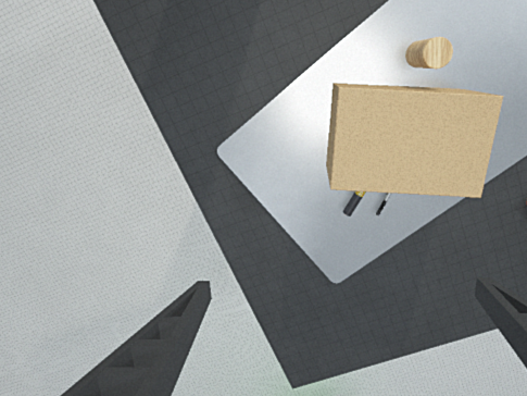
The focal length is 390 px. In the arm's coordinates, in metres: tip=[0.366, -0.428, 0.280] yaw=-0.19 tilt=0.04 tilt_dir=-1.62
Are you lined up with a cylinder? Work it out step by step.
Cylinder: pixel (429, 53)
Going straight down, the gripper lands at: (318, 137)
Offset right in the image ≈ 0.092 m
Offset up in the image ≈ 0.080 m
Image right, in the arm's axes = (cos(yaw), sin(yaw)) = (cos(-0.19), sin(-0.19)) = (0.982, -0.189)
Image up, in the arm's axes = (-sin(yaw), cos(yaw)) = (0.189, 0.982)
Move = offset right × image right + offset up × image up = 0.092 × (0.982, -0.189) + 0.080 × (0.189, 0.982) = (0.105, 0.061) m
New position = tip + move = (0.366, -0.428) + (0.105, 0.061) = (0.471, -0.367) m
Length of the move = √(0.105² + 0.061²) = 0.121 m
Lined up (within 0.02 m)? 0.121 ≥ 0.02, so no
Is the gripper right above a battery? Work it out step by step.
Battery: pixel (353, 202)
Going straight down, the gripper lands at: (318, 137)
Offset right in the image ≈ 0.038 m
Offset up in the image ≈ -0.069 m
Image right, in the arm's axes = (cos(yaw), sin(yaw)) = (cos(-0.19), sin(-0.19)) = (0.982, -0.189)
Image up, in the arm's axes = (-sin(yaw), cos(yaw)) = (0.189, 0.982)
Move = offset right × image right + offset up × image up = 0.038 × (0.982, -0.189) + (-0.069) × (0.189, 0.982) = (0.024, -0.075) m
New position = tip + move = (0.366, -0.428) + (0.024, -0.075) = (0.390, -0.503) m
Length of the move = √(0.024² + (-0.075)²) = 0.079 m
Lined up (within 0.02 m)? 0.079 ≥ 0.02, so no
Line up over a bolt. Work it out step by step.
Bolt: pixel (384, 203)
Going straight down, the gripper lands at: (318, 137)
Offset right in the image ≈ 0.071 m
Offset up in the image ≈ -0.073 m
Image right, in the arm's axes = (cos(yaw), sin(yaw)) = (cos(-0.19), sin(-0.19)) = (0.982, -0.189)
Image up, in the arm's axes = (-sin(yaw), cos(yaw)) = (0.189, 0.982)
Move = offset right × image right + offset up × image up = 0.071 × (0.982, -0.189) + (-0.073) × (0.189, 0.982) = (0.056, -0.085) m
New position = tip + move = (0.366, -0.428) + (0.056, -0.085) = (0.422, -0.513) m
Length of the move = √(0.056² + (-0.085)²) = 0.102 m
Lined up before moving (within 0.02 m)? 0.102 ≥ 0.02, so no
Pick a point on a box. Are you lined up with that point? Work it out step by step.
Box: pixel (410, 139)
Going straight down, the gripper lands at: (318, 137)
Offset right in the image ≈ 0.074 m
Offset up in the image ≈ 0.013 m
Image right, in the arm's axes = (cos(yaw), sin(yaw)) = (cos(-0.19), sin(-0.19)) = (0.982, -0.189)
Image up, in the arm's axes = (-sin(yaw), cos(yaw)) = (0.189, 0.982)
Move = offset right × image right + offset up × image up = 0.074 × (0.982, -0.189) + 0.013 × (0.189, 0.982) = (0.075, -0.001) m
New position = tip + move = (0.366, -0.428) + (0.075, -0.001) = (0.441, -0.429) m
Length of the move = √(0.075² + (-0.001)²) = 0.075 m
Lined up (within 0.02 m)? 0.075 ≥ 0.02, so no
